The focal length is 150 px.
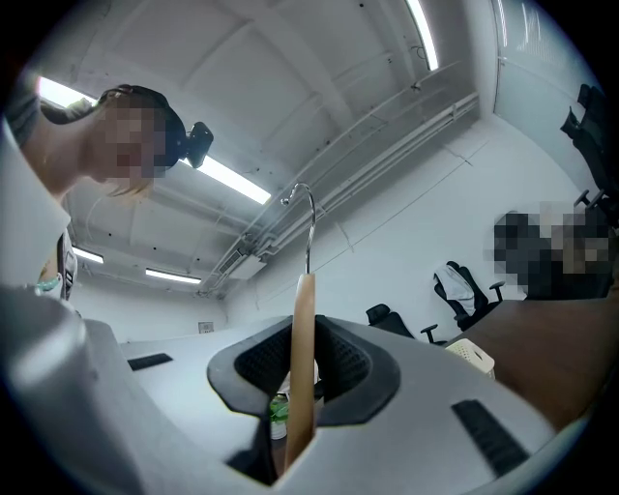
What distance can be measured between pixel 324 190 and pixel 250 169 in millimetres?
1438

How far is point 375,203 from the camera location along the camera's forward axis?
2.307 meters

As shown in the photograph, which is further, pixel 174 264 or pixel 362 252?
pixel 174 264

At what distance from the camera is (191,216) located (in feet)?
7.038

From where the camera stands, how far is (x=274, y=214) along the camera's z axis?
10.189 feet

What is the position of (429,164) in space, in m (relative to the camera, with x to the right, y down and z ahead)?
(2.038, -1.353, 1.846)

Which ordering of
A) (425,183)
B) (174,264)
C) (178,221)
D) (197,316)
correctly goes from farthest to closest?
(197,316)
(174,264)
(178,221)
(425,183)

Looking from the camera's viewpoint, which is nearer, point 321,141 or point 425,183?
point 425,183

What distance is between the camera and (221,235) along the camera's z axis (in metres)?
2.910

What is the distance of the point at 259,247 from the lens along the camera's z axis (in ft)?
9.499

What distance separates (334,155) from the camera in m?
2.555

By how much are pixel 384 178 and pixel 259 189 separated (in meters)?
2.124

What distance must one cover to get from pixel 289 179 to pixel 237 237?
5.619 ft

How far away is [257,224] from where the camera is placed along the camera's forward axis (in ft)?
10.258

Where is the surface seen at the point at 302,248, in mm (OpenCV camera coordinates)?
(-131, 77, 3022)

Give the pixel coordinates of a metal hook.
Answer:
[313, 223]

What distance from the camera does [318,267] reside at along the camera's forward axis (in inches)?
104.46

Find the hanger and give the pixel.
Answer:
(302, 368)

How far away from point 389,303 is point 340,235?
4.446 ft
